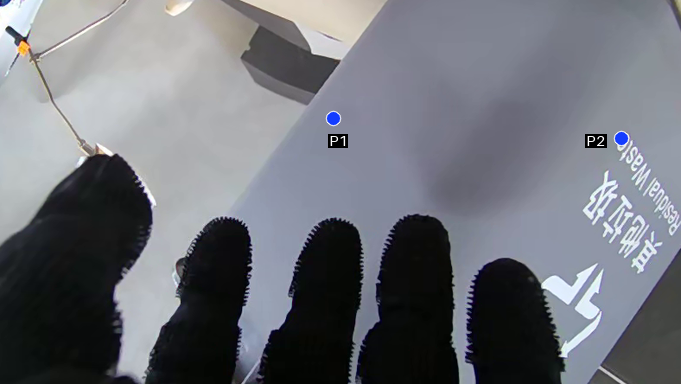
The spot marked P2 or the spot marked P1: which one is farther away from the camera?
The spot marked P1.
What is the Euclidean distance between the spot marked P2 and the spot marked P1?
About 5.5 inches.
